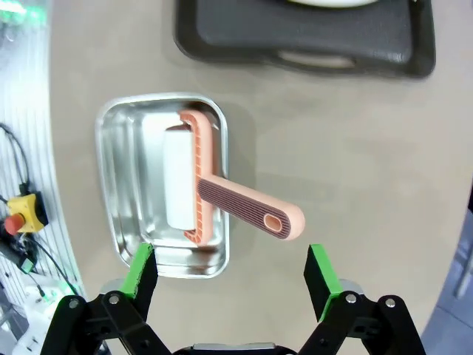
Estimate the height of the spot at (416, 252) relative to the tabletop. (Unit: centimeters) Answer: 0.0 centimeters
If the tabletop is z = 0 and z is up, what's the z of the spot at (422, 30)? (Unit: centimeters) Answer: 2.6 centimeters
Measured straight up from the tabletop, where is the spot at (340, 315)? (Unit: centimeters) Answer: 21.9 centimeters
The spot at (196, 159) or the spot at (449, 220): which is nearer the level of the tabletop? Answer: the spot at (449, 220)
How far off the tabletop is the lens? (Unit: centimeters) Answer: 29.0 centimeters
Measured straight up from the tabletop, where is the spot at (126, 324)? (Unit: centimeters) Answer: 23.2 centimeters
